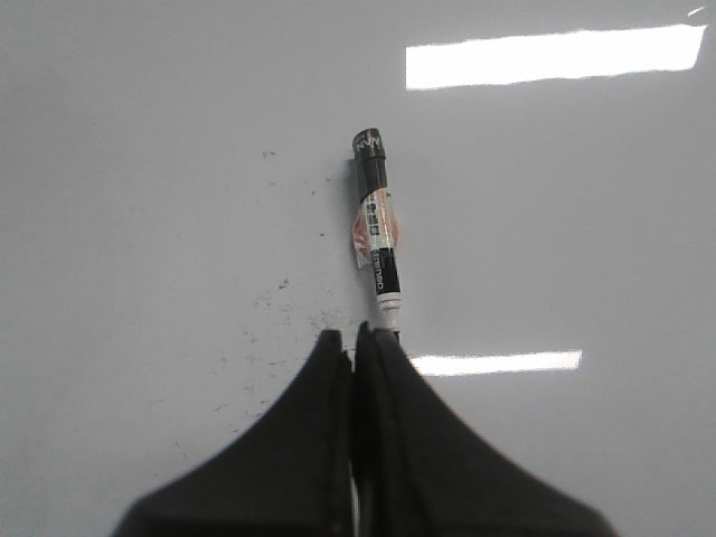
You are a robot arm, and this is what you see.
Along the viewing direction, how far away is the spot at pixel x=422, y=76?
Roughly 15.3 inches.
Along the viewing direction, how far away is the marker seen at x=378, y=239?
Roughly 13.2 inches.
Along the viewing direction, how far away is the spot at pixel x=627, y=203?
Roughly 14.3 inches.
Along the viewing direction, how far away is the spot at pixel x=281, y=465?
Roughly 2.5 inches.
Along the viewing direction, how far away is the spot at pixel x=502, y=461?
Roughly 2.7 inches.
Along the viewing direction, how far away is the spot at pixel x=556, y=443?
Roughly 12.8 inches.
